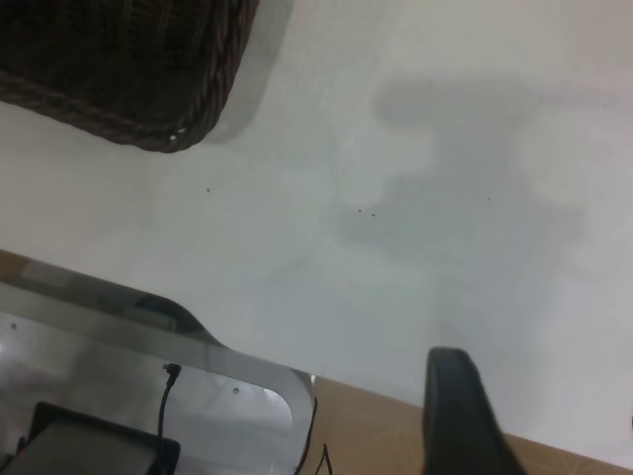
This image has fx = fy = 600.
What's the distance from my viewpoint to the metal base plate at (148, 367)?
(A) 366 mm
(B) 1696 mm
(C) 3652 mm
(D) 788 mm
D

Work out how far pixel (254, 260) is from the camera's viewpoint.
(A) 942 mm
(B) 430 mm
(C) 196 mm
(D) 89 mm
B

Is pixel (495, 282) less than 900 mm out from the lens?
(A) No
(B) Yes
B

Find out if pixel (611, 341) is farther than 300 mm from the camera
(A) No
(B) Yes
B

